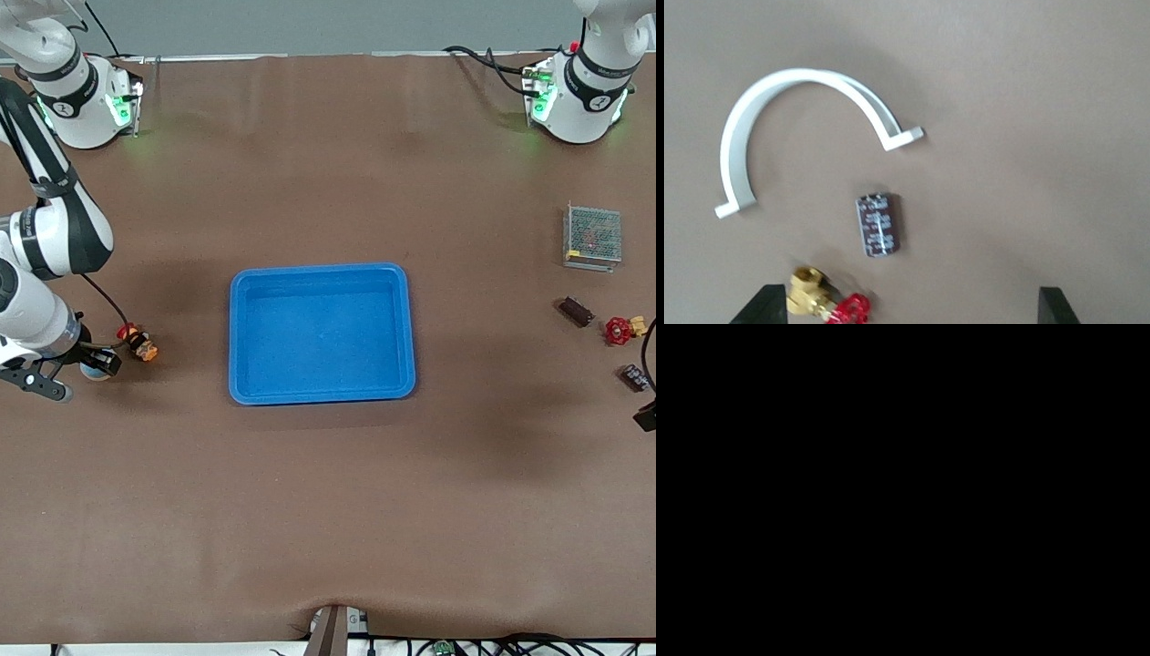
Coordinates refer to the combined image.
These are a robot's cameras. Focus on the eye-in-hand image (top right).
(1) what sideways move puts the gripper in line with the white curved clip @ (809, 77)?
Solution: Around 9.3 centimeters left.
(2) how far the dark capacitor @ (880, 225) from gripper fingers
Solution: 17.6 centimeters, roughly.
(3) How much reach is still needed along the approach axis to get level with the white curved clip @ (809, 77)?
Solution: 18.5 centimeters in the pointing direction.
